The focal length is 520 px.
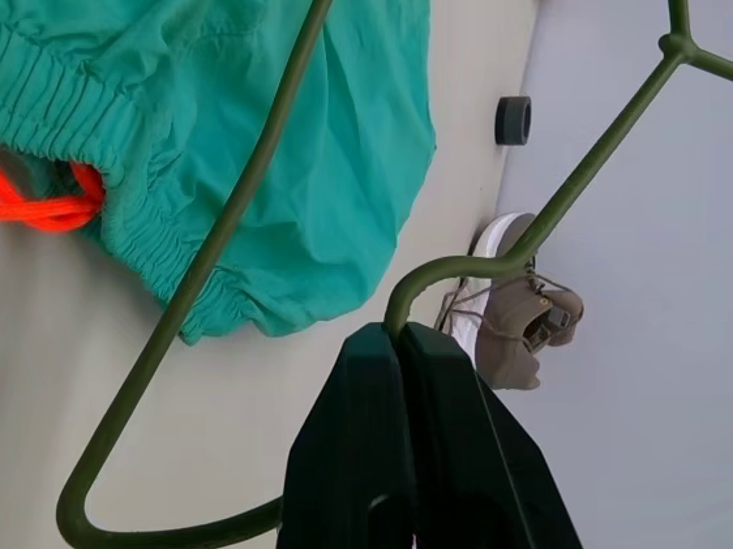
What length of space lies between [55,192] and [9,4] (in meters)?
0.046

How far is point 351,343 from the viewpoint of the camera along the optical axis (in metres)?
0.085

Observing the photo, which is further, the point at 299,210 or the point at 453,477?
the point at 299,210

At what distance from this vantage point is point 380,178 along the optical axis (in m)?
0.266

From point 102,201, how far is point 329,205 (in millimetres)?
112

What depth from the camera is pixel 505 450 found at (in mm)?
67

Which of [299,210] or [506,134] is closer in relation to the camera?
[299,210]

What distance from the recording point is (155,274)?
16.4 centimetres

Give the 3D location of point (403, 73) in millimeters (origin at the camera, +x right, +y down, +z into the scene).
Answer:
(20, -108, 279)

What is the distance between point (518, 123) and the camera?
2.170 ft

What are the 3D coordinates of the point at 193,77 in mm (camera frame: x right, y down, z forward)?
(-54, -61, 158)

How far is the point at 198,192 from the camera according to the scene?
0.171m

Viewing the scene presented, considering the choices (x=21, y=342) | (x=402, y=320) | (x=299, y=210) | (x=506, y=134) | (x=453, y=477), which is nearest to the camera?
(x=453, y=477)

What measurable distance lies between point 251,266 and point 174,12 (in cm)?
9.7

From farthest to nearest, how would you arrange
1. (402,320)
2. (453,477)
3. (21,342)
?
(21,342) → (402,320) → (453,477)

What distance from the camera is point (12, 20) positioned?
0.355ft

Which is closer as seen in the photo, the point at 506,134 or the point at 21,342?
the point at 21,342

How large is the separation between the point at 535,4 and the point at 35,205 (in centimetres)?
81.5

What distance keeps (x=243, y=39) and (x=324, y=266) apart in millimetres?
107

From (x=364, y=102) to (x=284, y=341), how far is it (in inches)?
5.20

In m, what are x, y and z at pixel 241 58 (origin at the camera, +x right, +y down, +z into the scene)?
(-0.041, -0.071, 0.168)

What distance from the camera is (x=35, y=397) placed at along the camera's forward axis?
151 millimetres

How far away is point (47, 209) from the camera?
0.419 ft
